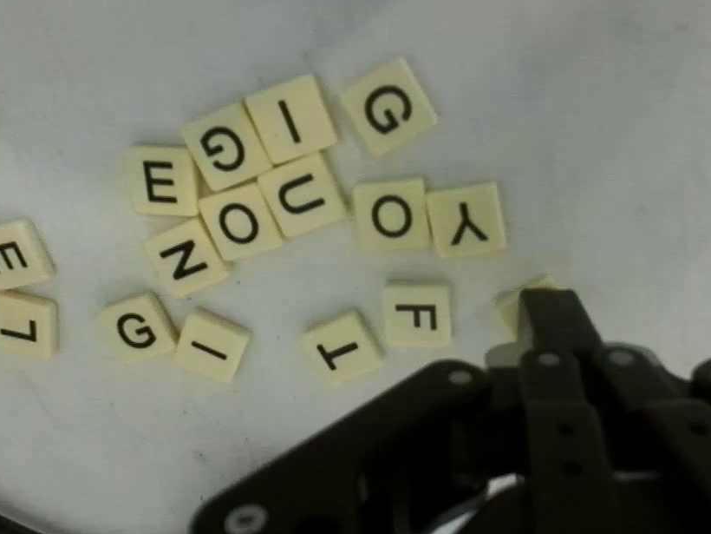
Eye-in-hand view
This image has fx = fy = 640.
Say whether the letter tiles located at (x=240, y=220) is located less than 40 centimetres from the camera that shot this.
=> yes
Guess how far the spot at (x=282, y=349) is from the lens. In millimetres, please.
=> 196 millimetres
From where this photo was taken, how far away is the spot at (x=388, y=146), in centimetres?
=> 16.3 centimetres
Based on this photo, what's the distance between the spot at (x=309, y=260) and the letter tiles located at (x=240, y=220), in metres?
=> 0.022 metres
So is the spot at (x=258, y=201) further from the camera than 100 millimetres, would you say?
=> yes
